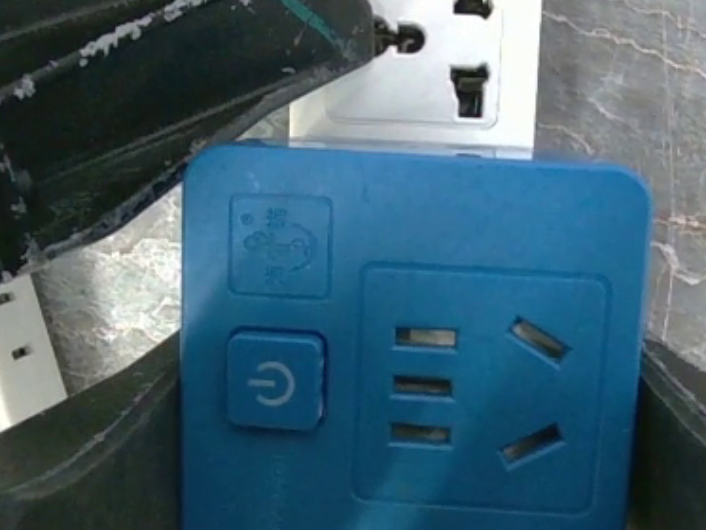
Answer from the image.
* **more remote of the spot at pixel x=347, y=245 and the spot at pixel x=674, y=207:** The spot at pixel x=674, y=207.
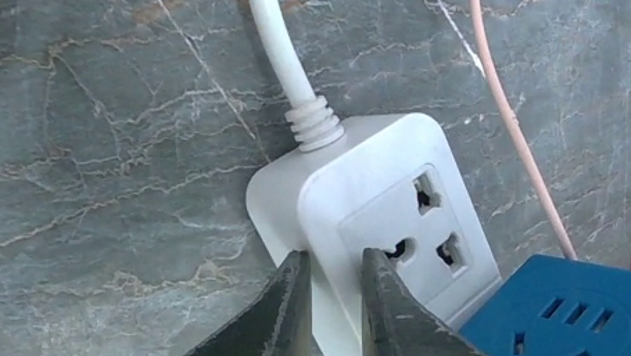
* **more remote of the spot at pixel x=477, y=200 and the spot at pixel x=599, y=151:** The spot at pixel x=599, y=151.
